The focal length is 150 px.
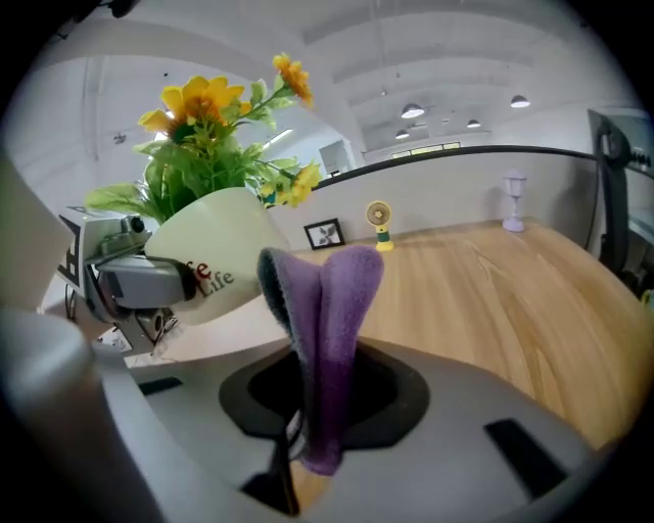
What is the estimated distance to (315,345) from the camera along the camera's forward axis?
80 mm

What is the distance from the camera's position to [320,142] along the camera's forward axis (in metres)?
4.006

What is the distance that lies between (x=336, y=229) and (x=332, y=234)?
29 mm

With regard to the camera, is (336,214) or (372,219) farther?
(336,214)

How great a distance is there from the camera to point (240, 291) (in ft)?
0.298

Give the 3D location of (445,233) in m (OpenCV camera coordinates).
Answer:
(0.386, -0.080, 0.428)

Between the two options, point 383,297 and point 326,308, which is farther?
point 383,297

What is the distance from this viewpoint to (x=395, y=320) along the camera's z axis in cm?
23.9

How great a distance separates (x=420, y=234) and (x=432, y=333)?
1.242 ft

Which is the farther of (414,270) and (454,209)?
(454,209)

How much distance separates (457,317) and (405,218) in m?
0.399

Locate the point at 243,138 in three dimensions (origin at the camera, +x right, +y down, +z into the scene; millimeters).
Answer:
(-2372, -3426, 3434)

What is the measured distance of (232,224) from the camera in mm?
84

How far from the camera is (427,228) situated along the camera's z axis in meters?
0.494

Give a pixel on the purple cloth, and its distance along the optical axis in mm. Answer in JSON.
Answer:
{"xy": [332, 317], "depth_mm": 80}

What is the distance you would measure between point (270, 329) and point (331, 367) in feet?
0.933

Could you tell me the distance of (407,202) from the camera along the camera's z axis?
48.0cm

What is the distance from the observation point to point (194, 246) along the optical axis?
74mm
